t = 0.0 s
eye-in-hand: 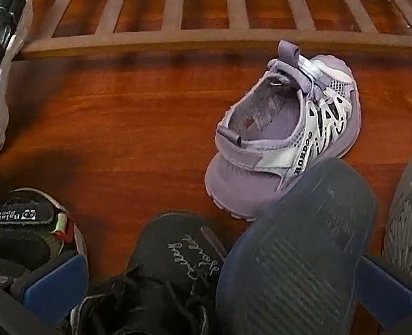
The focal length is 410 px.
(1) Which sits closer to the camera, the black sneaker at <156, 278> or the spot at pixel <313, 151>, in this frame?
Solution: The nearer one is the black sneaker at <156, 278>.
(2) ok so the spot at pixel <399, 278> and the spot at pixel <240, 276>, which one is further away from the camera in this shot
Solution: the spot at pixel <240, 276>
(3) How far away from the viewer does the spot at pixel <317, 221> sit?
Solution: Roughly 249 mm from the viewpoint.
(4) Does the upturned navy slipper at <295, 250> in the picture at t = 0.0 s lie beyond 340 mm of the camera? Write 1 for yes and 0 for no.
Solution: 0
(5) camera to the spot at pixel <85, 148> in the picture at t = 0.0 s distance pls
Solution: Approximately 378 mm.
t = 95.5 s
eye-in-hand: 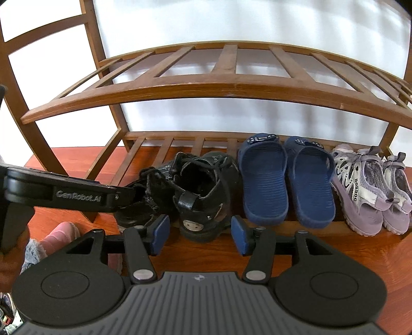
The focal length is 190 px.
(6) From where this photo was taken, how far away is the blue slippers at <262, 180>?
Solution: 282 mm or so.
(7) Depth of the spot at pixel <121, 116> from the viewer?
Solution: Its depth is about 426 mm.
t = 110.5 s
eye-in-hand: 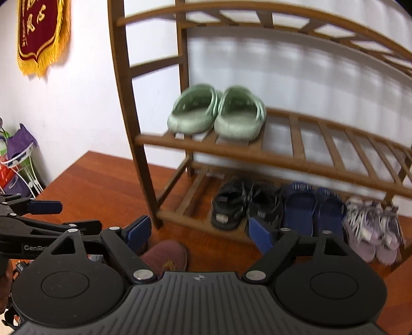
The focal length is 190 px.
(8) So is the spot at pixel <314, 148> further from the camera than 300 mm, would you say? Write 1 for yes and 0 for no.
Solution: 1
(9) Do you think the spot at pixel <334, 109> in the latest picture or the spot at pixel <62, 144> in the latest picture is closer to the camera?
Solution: The spot at pixel <334, 109> in the latest picture, by the look of it.
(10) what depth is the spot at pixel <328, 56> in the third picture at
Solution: It's 287 mm away.
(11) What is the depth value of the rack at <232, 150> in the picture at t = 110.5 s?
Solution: About 266 mm.
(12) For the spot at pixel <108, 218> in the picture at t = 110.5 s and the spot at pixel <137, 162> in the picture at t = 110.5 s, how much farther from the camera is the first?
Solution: That's about 156 mm.
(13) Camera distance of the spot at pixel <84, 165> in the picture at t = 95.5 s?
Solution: Maybe 478 mm.
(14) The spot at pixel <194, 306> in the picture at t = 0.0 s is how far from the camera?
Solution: Roughly 207 mm.
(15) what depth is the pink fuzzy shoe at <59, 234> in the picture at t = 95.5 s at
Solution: It's 271 mm away.
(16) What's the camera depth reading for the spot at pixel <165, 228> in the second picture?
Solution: 111 mm or so.
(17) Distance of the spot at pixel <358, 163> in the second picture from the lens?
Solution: I'd estimate 221 mm.
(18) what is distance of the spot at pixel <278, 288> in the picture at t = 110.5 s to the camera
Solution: The camera is 47 mm from the spot at pixel <278, 288> in the picture at t = 110.5 s.
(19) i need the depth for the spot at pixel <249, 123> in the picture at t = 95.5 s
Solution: The camera is 392 mm from the spot at pixel <249, 123> in the picture at t = 95.5 s.
